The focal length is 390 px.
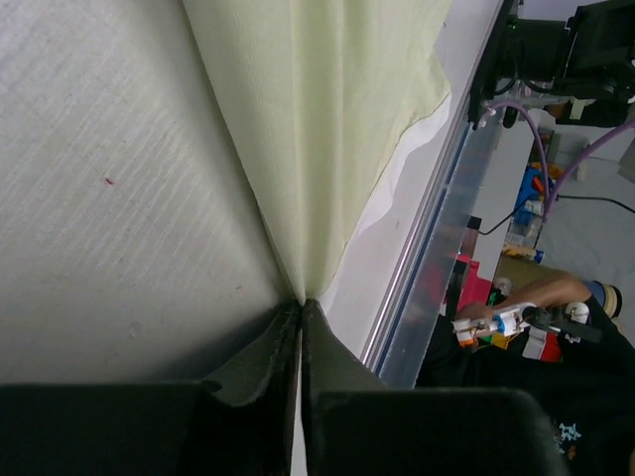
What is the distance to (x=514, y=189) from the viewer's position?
2557mm

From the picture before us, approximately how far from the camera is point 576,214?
2682 millimetres

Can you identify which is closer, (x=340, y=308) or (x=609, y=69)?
(x=340, y=308)

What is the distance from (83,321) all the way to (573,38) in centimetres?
49.3

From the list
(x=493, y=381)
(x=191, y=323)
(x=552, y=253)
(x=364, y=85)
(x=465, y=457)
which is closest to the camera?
(x=465, y=457)

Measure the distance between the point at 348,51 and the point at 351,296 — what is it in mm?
130

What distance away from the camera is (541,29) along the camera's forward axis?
1.348 ft

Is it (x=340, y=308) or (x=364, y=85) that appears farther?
(x=340, y=308)

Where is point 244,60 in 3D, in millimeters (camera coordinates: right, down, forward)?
(-15, -35, 75)

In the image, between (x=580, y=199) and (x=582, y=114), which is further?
(x=580, y=199)

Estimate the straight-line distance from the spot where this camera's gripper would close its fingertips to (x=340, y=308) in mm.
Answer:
58

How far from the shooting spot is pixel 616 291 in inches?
96.82

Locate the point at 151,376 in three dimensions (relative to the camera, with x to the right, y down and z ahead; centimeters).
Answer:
(-3.9, 3.0, 8.6)

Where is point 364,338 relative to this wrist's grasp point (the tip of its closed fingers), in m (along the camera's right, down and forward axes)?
(0.037, 0.045, 0.126)

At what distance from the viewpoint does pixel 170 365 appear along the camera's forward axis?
0.091 metres

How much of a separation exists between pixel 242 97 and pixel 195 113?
0.43 inches

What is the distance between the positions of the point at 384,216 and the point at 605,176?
323.9 centimetres

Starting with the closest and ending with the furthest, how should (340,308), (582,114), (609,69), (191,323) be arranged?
1. (191,323)
2. (340,308)
3. (609,69)
4. (582,114)

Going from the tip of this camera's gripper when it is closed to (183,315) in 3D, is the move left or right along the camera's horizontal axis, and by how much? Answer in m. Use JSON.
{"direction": "left", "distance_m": 0.025}

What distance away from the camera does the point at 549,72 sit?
41.0 centimetres

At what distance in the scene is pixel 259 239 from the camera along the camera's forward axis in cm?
10.9

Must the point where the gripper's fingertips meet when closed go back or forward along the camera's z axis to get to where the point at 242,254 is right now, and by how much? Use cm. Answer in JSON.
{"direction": "back", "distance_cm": 4.4}

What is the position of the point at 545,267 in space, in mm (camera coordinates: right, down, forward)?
(1406, 165, 2438)

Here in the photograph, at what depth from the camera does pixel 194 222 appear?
84 mm

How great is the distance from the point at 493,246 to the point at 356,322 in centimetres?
249.8

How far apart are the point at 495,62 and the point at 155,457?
1.641ft

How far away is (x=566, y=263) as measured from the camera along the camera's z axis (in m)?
2.599
